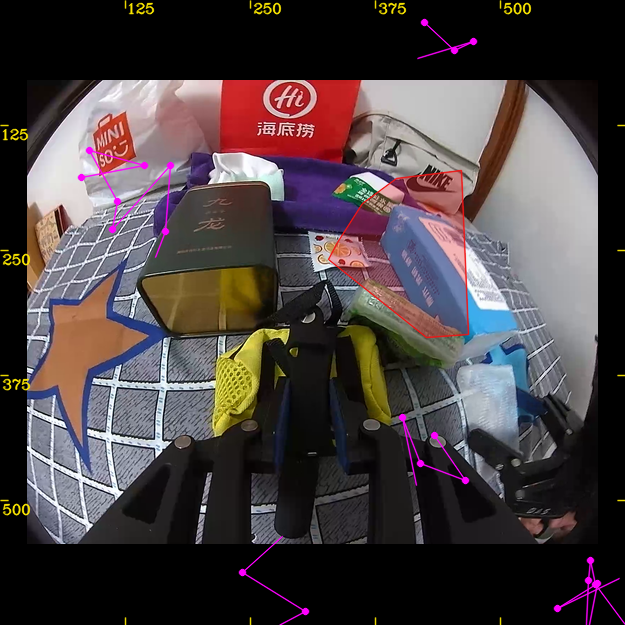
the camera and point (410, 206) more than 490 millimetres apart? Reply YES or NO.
NO.
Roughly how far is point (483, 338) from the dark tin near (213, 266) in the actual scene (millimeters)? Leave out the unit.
181
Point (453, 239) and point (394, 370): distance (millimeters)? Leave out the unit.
148
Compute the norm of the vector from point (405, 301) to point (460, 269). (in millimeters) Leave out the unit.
83
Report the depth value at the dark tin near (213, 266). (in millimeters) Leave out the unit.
95
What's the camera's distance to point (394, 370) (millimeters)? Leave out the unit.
151
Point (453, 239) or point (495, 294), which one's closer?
point (495, 294)
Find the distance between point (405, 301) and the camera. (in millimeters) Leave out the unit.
116
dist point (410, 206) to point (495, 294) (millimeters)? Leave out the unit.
207
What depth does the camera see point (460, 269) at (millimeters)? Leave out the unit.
145
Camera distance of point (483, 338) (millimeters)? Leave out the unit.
124
